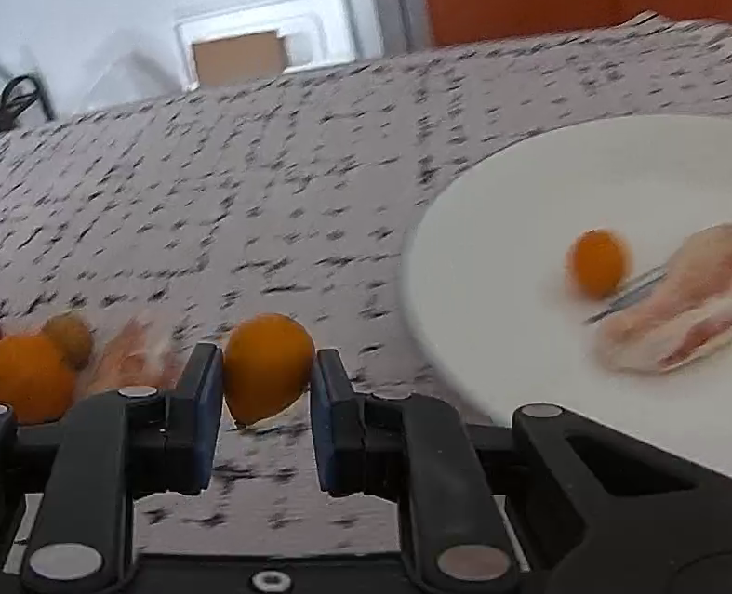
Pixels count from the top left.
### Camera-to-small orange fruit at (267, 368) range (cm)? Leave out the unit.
13.6

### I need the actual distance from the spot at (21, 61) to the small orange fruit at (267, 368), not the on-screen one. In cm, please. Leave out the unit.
205.0

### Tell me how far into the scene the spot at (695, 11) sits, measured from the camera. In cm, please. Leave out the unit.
70.3

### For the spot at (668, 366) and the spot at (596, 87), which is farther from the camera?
spot at (596, 87)

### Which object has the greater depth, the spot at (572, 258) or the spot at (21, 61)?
spot at (21, 61)

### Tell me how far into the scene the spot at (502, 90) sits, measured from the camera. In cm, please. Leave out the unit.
43.3

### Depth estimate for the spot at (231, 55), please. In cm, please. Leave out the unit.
170.0

